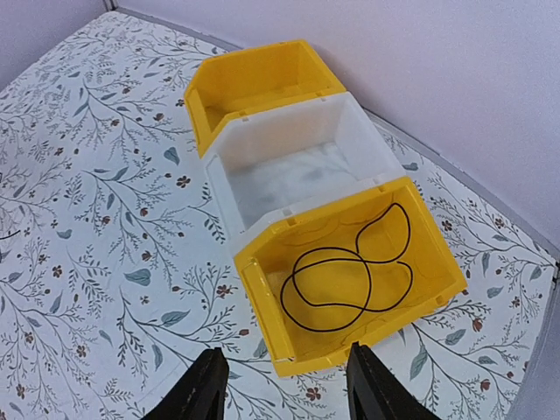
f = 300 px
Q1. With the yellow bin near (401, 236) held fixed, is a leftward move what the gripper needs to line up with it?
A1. No

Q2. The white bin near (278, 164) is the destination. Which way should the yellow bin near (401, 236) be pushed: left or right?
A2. left

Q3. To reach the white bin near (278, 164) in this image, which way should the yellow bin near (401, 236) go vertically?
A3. up

